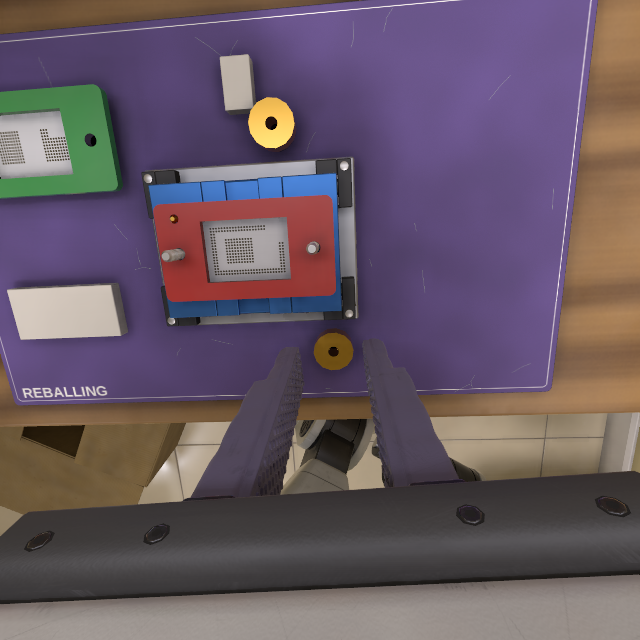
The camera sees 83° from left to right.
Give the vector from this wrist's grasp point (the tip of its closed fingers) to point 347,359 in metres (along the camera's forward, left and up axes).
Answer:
(0.018, -0.010, 0.000)

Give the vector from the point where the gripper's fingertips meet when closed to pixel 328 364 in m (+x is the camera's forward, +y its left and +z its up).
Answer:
(0.020, 0.002, -0.004)

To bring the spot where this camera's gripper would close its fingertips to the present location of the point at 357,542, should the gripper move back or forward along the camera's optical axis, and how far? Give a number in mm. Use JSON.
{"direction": "back", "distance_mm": 145}

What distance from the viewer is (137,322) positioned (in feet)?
0.792

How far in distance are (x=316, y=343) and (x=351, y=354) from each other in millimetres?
23

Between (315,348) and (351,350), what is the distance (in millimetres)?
22

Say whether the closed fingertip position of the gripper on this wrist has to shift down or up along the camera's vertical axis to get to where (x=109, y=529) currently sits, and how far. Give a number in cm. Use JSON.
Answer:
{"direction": "down", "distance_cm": 1.7}

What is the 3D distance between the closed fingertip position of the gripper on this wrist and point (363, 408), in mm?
69

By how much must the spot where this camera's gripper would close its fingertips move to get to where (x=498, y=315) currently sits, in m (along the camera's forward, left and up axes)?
(0.022, -0.106, 0.027)

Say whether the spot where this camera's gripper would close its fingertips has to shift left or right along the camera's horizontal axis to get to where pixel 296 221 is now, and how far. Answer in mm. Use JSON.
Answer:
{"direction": "left", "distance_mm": 20}

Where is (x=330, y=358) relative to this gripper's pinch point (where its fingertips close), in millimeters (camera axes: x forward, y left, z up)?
(19, 1, 0)

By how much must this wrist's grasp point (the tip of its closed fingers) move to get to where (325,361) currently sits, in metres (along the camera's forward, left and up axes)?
(0.019, 0.004, -0.002)

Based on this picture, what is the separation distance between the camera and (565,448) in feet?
3.743

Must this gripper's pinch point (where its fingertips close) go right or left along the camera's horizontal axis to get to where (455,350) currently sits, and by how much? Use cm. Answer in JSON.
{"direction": "right", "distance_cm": 8.2}

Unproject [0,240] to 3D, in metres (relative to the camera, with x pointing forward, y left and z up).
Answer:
(0.232, 0.206, 0.051)

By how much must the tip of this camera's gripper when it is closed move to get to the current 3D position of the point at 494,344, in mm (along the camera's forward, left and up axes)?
(27, -106, 9)

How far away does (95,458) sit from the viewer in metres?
0.978

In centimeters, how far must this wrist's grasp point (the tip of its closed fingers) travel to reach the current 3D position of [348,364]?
3.7

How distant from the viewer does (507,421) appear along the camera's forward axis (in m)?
1.126

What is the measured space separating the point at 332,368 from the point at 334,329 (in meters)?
0.025
